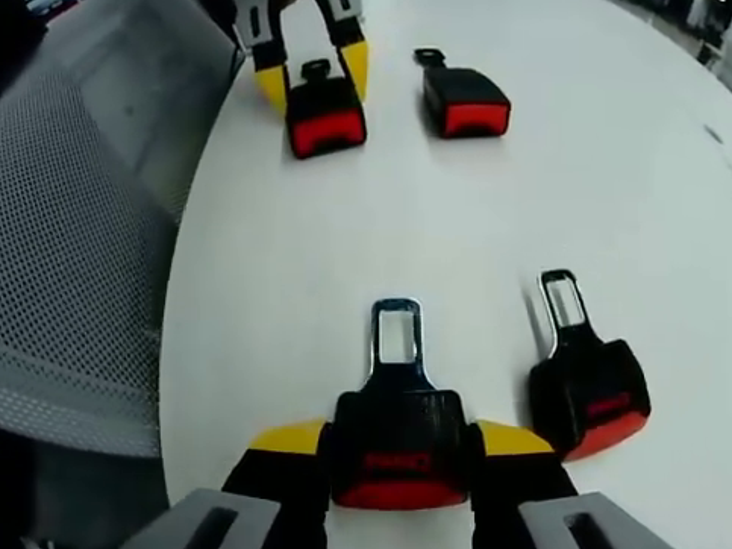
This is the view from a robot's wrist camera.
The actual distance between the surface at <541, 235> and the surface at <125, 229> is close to 26.7 cm.
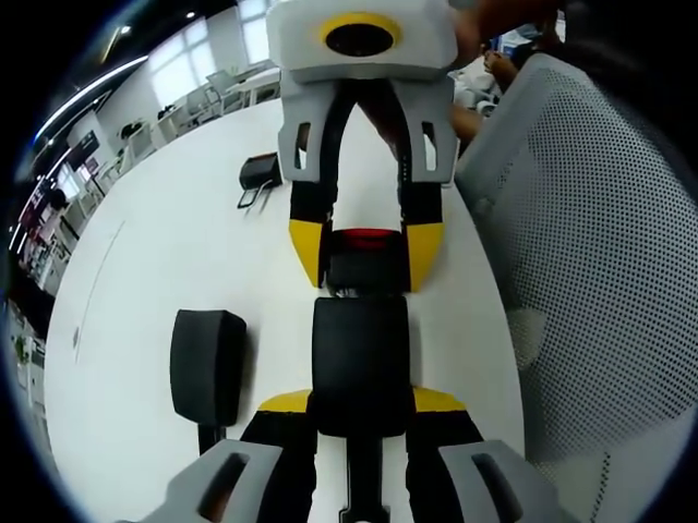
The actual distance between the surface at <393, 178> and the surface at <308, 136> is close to 12.0 cm.
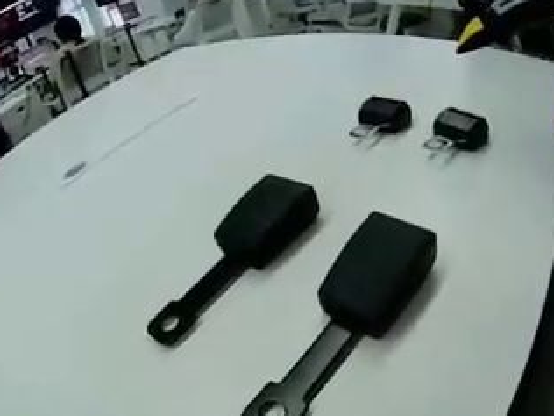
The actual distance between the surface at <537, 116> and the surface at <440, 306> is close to 33.1 cm.
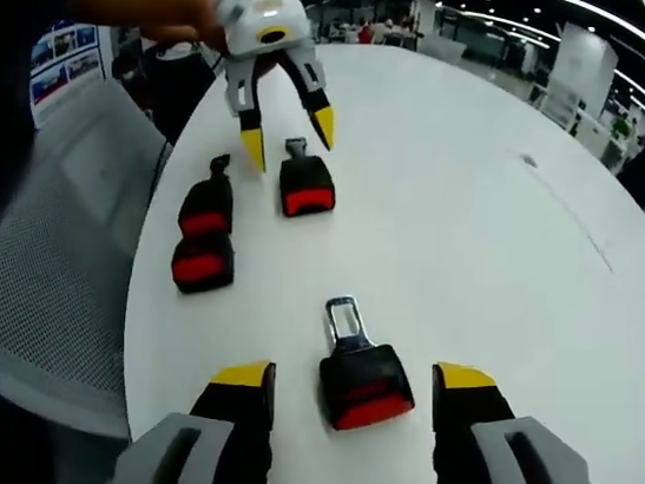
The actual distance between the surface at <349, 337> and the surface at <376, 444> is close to 8.0 cm.
